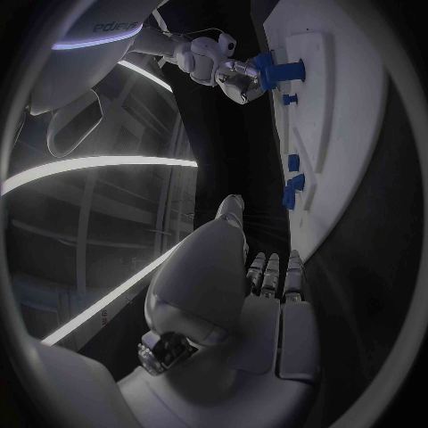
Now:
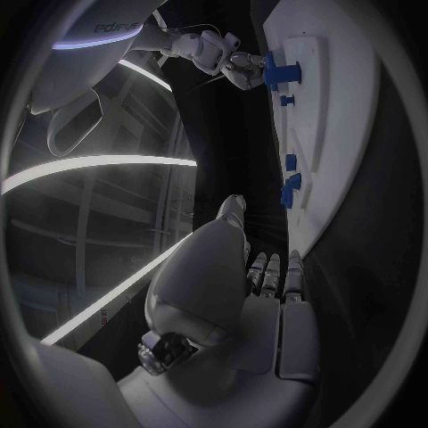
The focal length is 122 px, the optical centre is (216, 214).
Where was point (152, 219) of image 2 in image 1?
[152, 220]
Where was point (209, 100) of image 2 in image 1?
[210, 100]
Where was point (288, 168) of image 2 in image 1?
[290, 169]
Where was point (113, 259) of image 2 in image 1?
[114, 260]
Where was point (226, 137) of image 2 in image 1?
[227, 138]
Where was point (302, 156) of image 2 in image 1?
[306, 156]
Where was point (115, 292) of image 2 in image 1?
[116, 293]
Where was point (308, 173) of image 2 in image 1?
[312, 174]
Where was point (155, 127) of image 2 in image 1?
[156, 127]
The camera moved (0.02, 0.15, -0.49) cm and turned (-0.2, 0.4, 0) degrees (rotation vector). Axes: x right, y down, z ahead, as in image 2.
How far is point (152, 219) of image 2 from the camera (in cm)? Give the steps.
Match in image 1: (152, 220)
Lens distortion: too large to triangulate
Estimated depth ≈ 250.6 cm
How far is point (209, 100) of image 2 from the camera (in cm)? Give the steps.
Match in image 1: (210, 100)
Lens distortion: too large to triangulate
Estimated depth ≈ 106.3 cm
